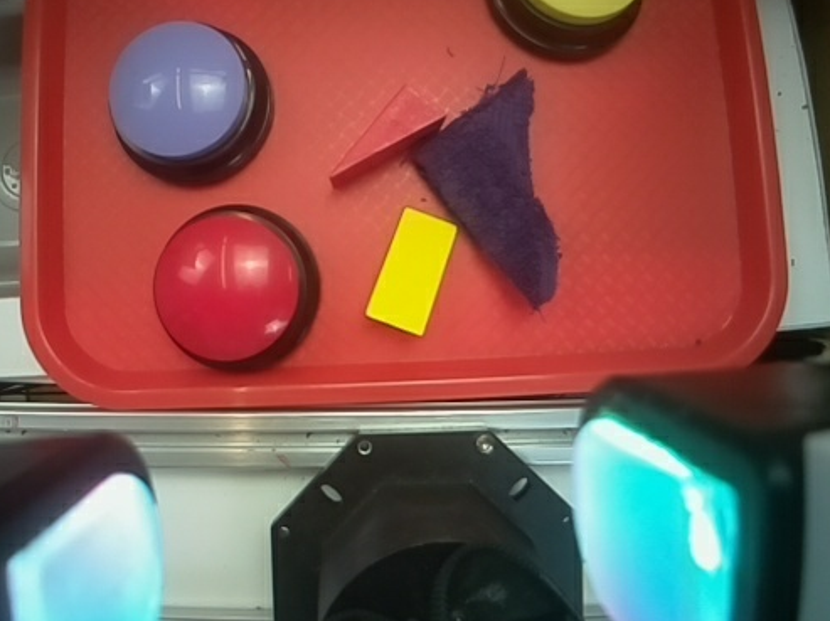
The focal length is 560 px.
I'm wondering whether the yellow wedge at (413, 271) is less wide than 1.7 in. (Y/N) Y.
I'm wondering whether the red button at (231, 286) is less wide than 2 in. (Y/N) N.
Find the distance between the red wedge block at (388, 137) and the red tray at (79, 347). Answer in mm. 195 mm.
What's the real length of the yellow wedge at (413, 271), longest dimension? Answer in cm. 6.3 cm.
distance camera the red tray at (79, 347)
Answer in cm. 28.9 cm.
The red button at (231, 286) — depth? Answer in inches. 10.4 in.
